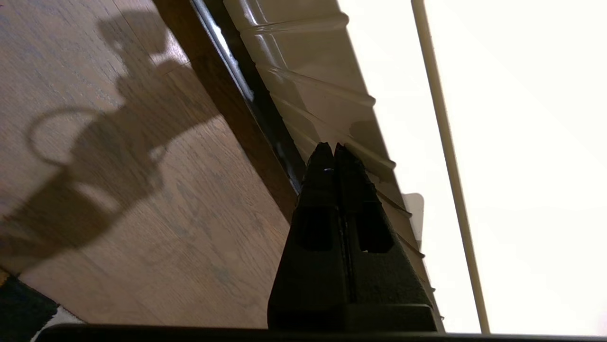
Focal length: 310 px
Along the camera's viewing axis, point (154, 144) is 475 millimetres out.
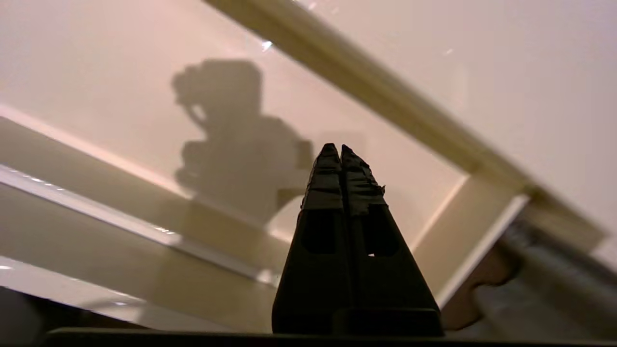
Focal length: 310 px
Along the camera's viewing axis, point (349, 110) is 295 millimetres out.
